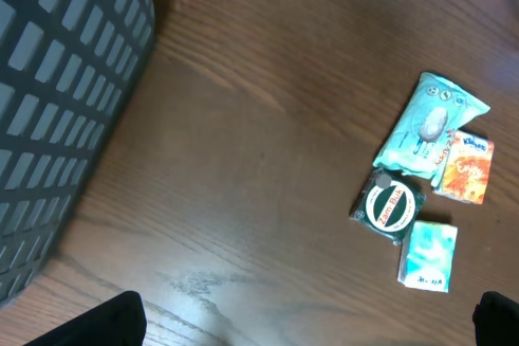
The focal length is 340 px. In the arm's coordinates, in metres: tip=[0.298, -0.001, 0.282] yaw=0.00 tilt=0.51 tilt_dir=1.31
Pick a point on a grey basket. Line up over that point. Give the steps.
Grey basket: at (58, 52)
Where the gripper would land: (268, 230)
Gap right in the image ~ -0.138 m
Gap up in the image ~ 0.124 m
Image right, in the arm's axes = (cos(yaw), sin(yaw)) = (cos(0.00), sin(0.00)) = (1.000, 0.000)
Image up, in the arm's axes = (-sin(yaw), cos(yaw)) = (0.000, 1.000)
Move = gap right * image right + gap up * image up = -0.138 * (1.000, 0.000) + 0.124 * (0.000, 1.000) = (-0.138, 0.124) m
Goal = tip + move = (0.298, -0.001) + (-0.138, 0.124) = (0.160, 0.123) m
Length of the move = sqrt((-0.138)**2 + 0.124**2) = 0.186 m
Lined up before moving (within 0.02 m)? 0.186 >= 0.02, so no
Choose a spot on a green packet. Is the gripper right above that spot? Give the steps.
Green packet: at (387, 205)
Where the gripper would land: (268, 230)
Gap right in the image ~ 0.128 m
Gap up in the image ~ 0.030 m
Image right, in the arm's axes = (cos(yaw), sin(yaw)) = (cos(0.00), sin(0.00)) = (1.000, 0.000)
Image up, in the arm's axes = (-sin(yaw), cos(yaw)) = (0.000, 1.000)
Move = gap right * image right + gap up * image up = 0.128 * (1.000, 0.000) + 0.030 * (0.000, 1.000) = (0.128, 0.030) m
Goal = tip + move = (0.298, -0.001) + (0.128, 0.030) = (0.426, 0.029) m
Length of the move = sqrt(0.128**2 + 0.030**2) = 0.131 m
Lined up (within 0.02 m)? 0.131 >= 0.02, so no
